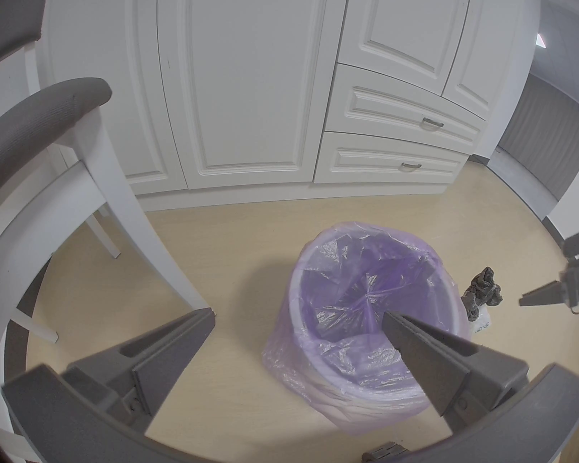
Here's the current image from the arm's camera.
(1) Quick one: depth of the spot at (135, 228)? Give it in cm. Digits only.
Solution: 15.2
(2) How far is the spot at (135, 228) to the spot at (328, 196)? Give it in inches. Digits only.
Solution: 24.6
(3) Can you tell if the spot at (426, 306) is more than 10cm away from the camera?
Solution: yep
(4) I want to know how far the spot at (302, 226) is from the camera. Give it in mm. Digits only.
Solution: 592
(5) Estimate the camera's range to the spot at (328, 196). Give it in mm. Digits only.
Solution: 687
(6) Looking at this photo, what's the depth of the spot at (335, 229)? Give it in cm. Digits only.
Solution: 25.3
